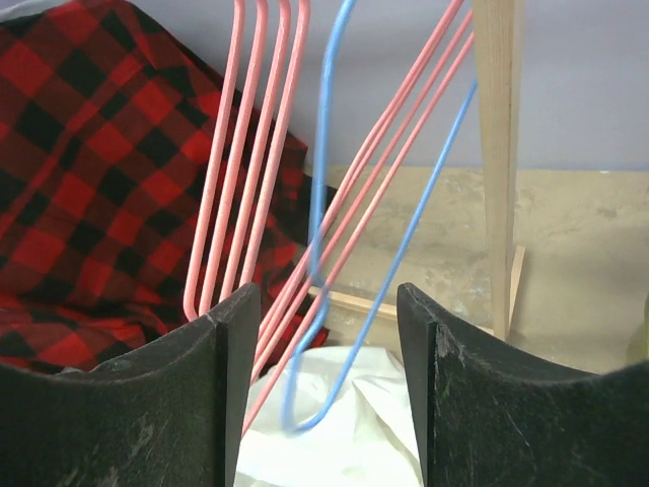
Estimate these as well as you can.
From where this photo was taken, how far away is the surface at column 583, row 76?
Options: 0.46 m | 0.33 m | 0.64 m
0.46 m

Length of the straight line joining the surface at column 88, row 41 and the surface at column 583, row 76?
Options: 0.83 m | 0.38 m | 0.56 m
0.56 m

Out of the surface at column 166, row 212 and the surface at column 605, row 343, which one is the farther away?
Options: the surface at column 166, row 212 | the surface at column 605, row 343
the surface at column 166, row 212

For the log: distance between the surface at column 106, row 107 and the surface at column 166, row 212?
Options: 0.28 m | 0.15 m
0.15 m

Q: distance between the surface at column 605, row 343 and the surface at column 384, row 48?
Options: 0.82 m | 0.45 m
0.45 m

